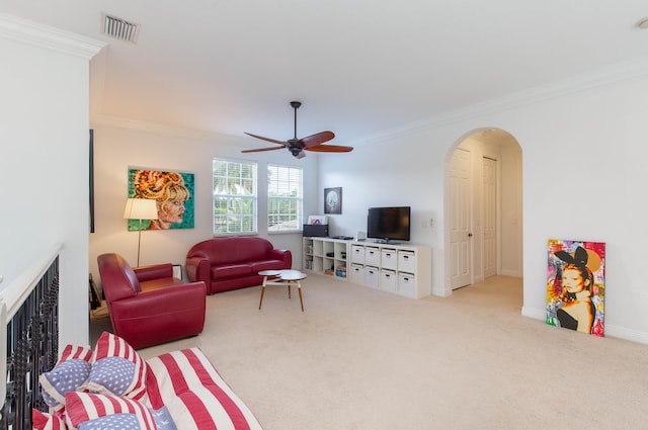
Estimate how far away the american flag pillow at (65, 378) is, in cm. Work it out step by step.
Edges: (90, 349), (43, 401)
Physical size ≈ 28.5 cm
Size in the image = √((90 − 43)² + (401 − 349)²) = 70 px
Focal length ≈ 310 px
Distance = focal length × physical size ÷ size in the image = 310 × 28.5 ÷ 70 = 126.2 cm
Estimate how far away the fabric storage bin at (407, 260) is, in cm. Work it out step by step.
Edges: (407, 250), (407, 272)
Physical size ≈ 33.0 cm
Size in the image = 272 − 250 = 22 px
Distance = focal length × physical size ÷ size in the image = 310 × 33.0 ÷ 22 = 465.0 cm
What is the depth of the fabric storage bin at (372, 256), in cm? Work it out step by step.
Edges: (372, 246), (372, 266)
Physical size ≈ 32.9 cm
Size in the image = 266 − 246 = 20 px
Distance = focal length × physical size ÷ size in the image = 310 × 32.9 ÷ 20 = 509.9 cm
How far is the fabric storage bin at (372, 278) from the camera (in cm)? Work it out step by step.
Edges: (371, 267), (371, 287)
Physical size ≈ 33.9 cm
Size in the image = 287 − 267 = 20 px
Distance = focal length × physical size ÷ size in the image = 310 × 33.9 ÷ 20 = 525.5 cm
